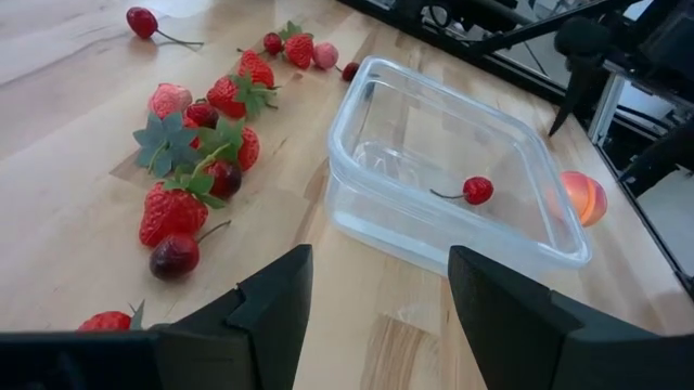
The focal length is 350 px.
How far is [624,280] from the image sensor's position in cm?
33.4

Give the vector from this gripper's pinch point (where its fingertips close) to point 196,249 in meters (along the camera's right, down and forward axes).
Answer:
(-0.086, 0.006, 0.065)

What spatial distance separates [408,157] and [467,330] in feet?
0.851

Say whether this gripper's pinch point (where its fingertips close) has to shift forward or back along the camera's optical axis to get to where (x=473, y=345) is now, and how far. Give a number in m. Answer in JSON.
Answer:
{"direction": "back", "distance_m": 0.019}

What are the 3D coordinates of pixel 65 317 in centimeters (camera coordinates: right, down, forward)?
(-12.1, 5.0, 14.8)

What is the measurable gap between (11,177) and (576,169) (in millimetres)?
570

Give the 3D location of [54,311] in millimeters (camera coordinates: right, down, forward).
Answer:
(-125, 47, 148)

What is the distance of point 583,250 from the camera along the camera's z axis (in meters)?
0.203

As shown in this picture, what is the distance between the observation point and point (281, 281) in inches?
3.08

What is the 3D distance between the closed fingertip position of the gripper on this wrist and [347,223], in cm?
12.0

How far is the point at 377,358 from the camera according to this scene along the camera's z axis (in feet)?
0.617

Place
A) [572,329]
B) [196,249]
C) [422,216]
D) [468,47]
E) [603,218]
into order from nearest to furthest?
[572,329] → [196,249] → [422,216] → [603,218] → [468,47]

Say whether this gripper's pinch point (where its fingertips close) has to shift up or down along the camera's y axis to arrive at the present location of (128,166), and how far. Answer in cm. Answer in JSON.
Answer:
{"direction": "up", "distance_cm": 4.0}

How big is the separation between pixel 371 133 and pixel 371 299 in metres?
0.183

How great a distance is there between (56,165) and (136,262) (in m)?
0.079

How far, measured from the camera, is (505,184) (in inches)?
12.71

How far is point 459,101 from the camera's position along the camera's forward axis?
0.314 m

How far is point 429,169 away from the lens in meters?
0.339

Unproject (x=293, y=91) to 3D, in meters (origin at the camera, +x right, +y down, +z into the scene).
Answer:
(-0.056, -0.108, 0.346)

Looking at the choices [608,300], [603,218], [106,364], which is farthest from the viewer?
[603,218]

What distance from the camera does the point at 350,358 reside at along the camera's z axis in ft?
0.598

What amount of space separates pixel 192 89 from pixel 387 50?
34.4 centimetres

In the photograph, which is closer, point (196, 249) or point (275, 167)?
point (196, 249)

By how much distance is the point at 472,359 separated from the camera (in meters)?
0.209

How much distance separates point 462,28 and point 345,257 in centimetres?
61.9

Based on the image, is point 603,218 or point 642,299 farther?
point 603,218
